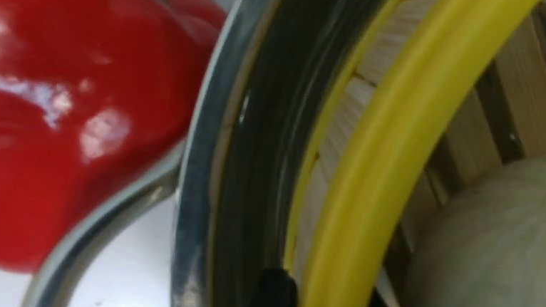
- farther object (point x=194, y=85 | point x=332, y=263): point x=194, y=85
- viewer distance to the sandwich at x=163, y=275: not found
- glossy red pepper (x, y): x=20, y=87
